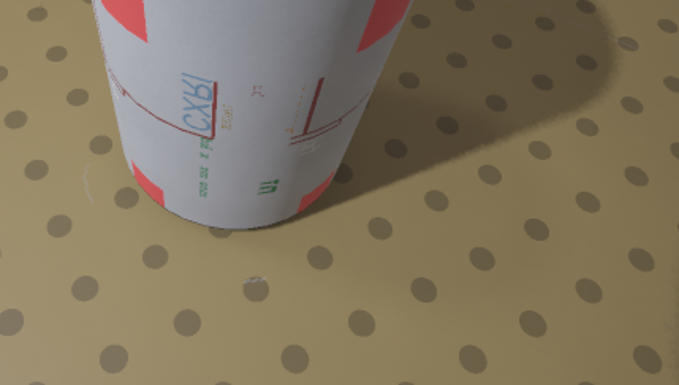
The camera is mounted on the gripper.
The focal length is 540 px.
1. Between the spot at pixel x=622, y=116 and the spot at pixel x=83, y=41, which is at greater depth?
the spot at pixel x=622, y=116
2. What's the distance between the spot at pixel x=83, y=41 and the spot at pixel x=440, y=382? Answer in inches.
6.6 inches
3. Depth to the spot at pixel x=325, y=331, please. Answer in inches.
6.3 inches
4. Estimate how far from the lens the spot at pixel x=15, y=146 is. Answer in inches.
6.3 inches
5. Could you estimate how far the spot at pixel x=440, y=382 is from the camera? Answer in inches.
6.3 inches
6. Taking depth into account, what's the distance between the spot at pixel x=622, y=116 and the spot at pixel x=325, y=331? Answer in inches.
5.5 inches
